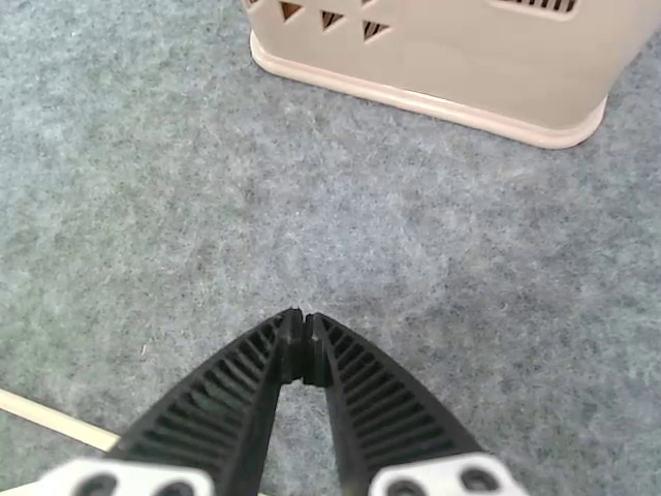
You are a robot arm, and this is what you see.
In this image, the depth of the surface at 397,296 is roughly 6.4 inches.
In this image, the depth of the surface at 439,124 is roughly 7.2 inches.
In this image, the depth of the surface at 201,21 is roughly 8.4 inches.
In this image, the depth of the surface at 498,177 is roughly 6.9 inches.
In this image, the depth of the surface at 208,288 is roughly 6.7 inches.
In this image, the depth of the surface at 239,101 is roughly 7.7 inches.
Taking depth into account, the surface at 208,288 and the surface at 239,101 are 3.2 inches apart.
